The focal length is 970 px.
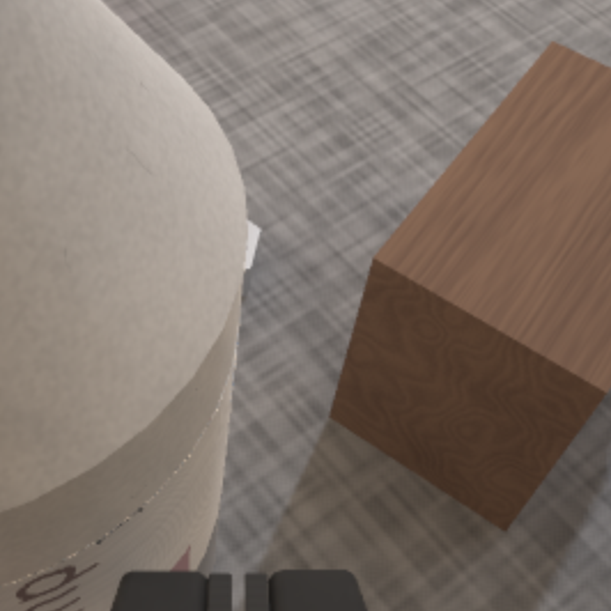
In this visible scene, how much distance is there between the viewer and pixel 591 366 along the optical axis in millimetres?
150

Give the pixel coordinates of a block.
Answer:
(529,279)

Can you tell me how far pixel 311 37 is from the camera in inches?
10.54

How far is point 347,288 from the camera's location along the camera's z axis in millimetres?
220

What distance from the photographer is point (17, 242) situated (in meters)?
0.069

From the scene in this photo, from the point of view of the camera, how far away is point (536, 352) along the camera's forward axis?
150 mm

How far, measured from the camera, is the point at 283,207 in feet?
0.760

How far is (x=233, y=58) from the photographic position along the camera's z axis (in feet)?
0.852
